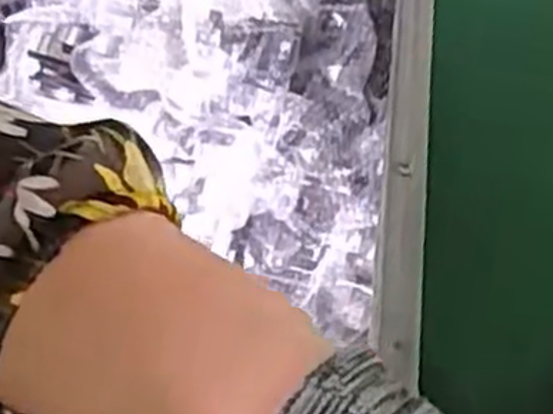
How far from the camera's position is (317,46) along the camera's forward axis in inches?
30.61

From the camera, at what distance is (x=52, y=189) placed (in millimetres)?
280

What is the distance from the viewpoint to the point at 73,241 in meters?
0.276

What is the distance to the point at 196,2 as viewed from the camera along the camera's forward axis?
74.5 cm

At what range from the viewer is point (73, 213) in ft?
0.920

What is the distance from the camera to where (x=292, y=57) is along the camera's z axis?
0.745 m

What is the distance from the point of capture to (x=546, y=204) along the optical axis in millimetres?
519
